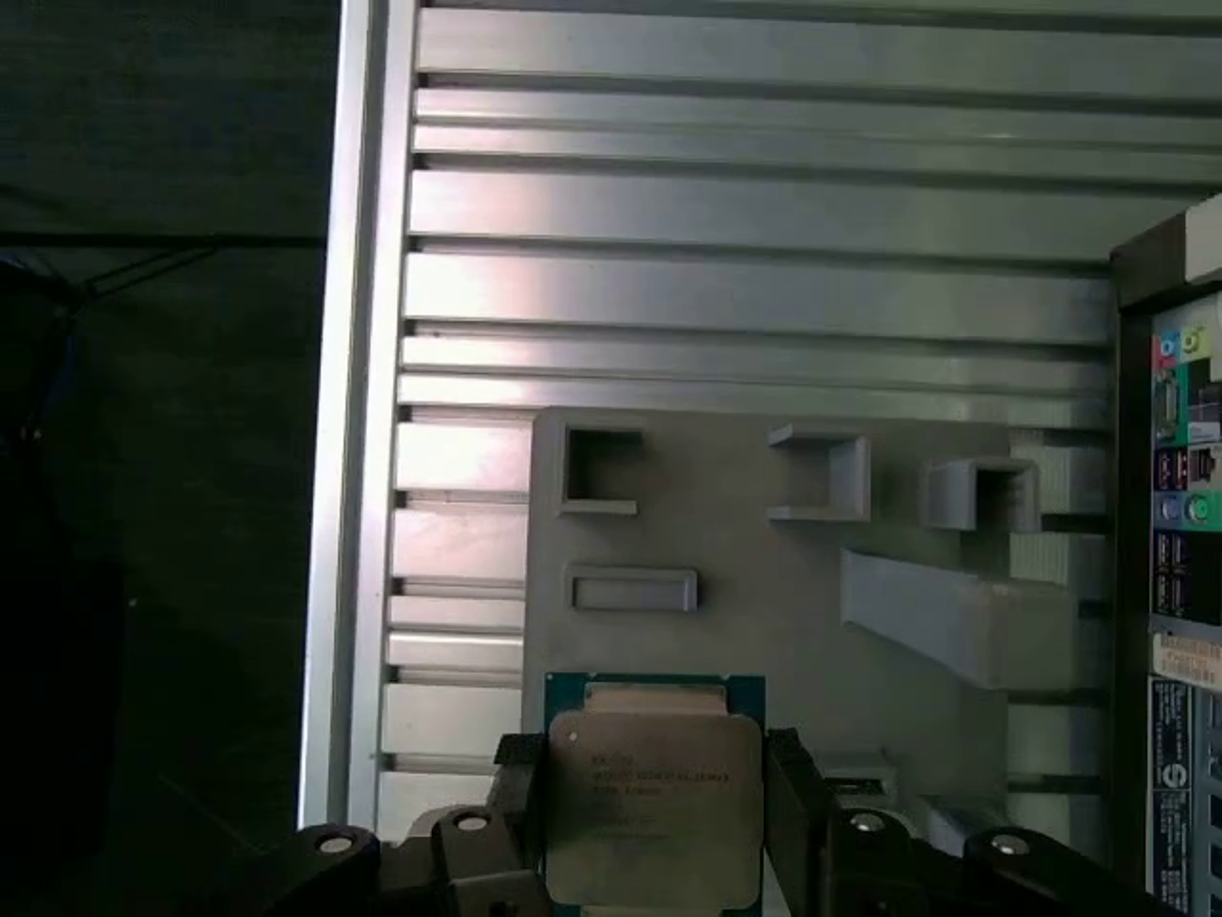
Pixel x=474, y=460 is 0 mm above the table.
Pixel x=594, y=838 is 196 mm above the table.
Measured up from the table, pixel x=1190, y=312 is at 39 mm.
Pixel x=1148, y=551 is 16 mm above the table.
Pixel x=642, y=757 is 196 mm above the table.
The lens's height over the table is 349 mm.
